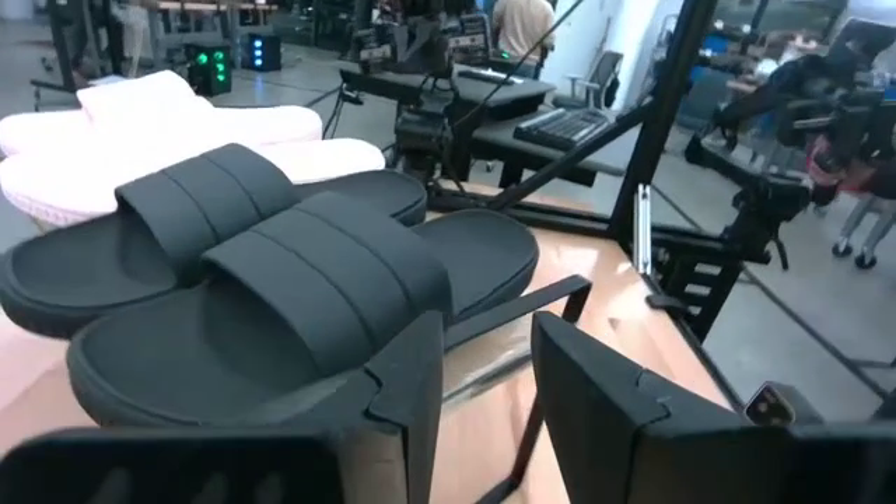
claw alignment to the black slide at <221, 349> (centimeters; positive means right and down): [-10.6, +4.5]
end effector tip to the arched strap at <200, 200> distance (centimeters): 18.6
fingertip approach distance the black slide at <221, 349> (centimeters): 6.6
